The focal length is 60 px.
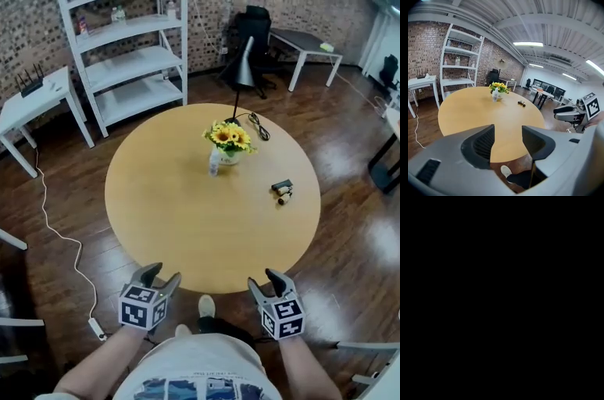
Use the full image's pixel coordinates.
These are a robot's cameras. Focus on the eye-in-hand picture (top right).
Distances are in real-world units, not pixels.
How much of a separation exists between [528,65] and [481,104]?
603.5 centimetres

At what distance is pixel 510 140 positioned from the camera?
26.0cm

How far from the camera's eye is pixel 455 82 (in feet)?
4.04

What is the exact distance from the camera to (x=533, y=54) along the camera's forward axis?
3.29m

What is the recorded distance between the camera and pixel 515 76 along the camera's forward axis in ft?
16.04

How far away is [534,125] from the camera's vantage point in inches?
15.35

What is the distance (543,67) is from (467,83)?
202.04 inches

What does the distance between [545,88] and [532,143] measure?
6277 millimetres

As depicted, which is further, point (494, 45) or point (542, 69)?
point (542, 69)

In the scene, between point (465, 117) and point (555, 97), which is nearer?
point (465, 117)

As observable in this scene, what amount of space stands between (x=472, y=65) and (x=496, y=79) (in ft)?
4.52

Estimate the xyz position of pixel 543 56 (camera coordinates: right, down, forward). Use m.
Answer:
(2.549, -2.843, 2.990)

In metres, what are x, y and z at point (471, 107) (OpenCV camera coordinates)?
(-0.272, 0.072, 0.415)

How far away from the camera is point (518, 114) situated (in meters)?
0.48

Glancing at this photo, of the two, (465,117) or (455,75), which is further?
(455,75)

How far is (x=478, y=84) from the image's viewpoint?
2.42m

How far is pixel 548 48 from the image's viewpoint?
1761mm
